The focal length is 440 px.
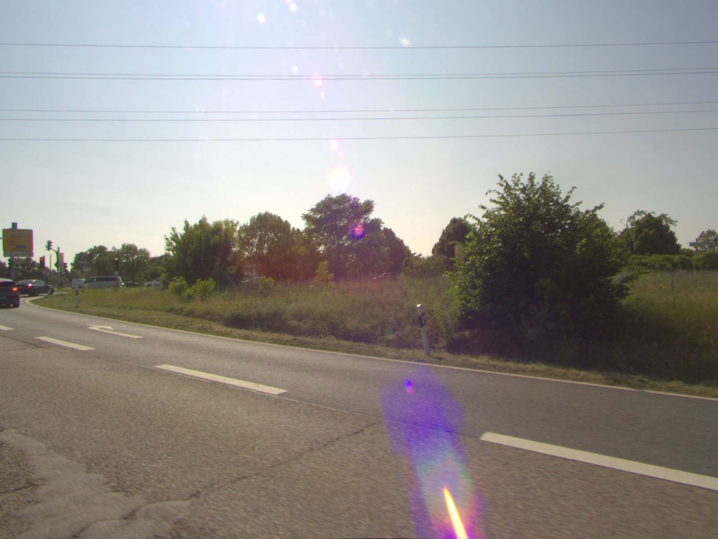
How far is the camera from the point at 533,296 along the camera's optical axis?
34.4 feet

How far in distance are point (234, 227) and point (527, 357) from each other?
140 feet

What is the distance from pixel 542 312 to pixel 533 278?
896 millimetres

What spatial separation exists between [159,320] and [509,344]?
1184cm

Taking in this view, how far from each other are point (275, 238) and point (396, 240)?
33.9 m

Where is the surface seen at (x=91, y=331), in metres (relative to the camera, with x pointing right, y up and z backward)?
(-7.53, -1.69, -12.71)

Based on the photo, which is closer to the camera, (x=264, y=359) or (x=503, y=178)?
(x=264, y=359)

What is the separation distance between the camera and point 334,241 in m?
47.9

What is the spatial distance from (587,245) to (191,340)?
10.0 meters

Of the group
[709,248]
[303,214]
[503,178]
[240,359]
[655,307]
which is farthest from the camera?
[709,248]

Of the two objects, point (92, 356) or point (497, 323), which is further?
point (497, 323)

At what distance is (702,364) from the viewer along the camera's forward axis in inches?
310

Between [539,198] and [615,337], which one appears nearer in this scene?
[615,337]

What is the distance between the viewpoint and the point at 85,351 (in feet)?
30.7

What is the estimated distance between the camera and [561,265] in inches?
369

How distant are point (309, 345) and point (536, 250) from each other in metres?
5.78

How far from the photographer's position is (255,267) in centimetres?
5203

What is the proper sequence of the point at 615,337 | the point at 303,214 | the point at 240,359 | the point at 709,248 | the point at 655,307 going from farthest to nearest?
the point at 709,248, the point at 303,214, the point at 655,307, the point at 615,337, the point at 240,359

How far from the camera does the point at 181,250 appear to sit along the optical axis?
140ft

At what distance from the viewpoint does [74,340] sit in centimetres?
1101

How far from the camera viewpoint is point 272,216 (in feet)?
169

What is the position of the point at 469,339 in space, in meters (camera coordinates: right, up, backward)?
(2.73, -1.65, -10.74)

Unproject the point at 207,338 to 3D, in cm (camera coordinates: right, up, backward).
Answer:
(-397, -175, -1173)
